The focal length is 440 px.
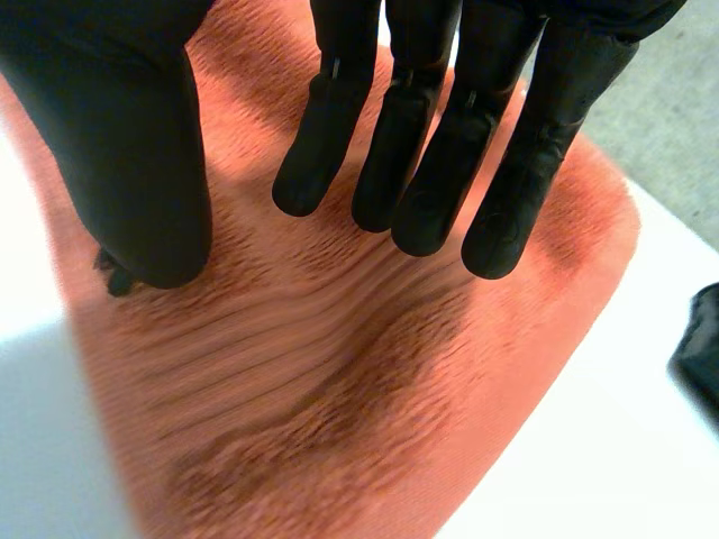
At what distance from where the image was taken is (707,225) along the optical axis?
52.2 cm

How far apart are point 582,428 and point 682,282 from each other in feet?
0.863

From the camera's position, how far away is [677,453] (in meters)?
0.184

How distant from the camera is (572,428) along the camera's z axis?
0.529 feet

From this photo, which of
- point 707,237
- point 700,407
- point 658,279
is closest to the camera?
point 700,407

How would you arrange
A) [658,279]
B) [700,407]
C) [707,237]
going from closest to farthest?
[700,407]
[658,279]
[707,237]

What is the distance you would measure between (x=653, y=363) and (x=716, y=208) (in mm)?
411

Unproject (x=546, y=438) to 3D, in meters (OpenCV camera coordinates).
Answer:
(0.066, 0.060, 0.153)

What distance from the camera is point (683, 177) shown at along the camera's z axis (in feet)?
1.714

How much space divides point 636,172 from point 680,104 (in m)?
0.084

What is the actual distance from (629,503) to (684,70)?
1.756ft

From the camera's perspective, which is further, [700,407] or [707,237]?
[707,237]

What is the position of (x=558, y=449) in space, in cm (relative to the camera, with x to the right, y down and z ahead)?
(7.0, 6.4, 15.2)

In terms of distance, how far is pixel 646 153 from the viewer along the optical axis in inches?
21.15

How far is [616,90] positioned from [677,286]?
1.034ft

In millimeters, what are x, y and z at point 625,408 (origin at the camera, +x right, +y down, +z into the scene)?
(115, 61, 187)

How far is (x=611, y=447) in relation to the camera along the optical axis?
16.5cm

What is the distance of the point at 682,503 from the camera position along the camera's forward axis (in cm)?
16.3

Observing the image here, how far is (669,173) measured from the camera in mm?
530

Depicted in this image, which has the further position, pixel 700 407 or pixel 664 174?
pixel 664 174

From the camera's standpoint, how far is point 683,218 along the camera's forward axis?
53.4cm

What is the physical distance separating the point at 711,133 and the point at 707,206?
83 mm
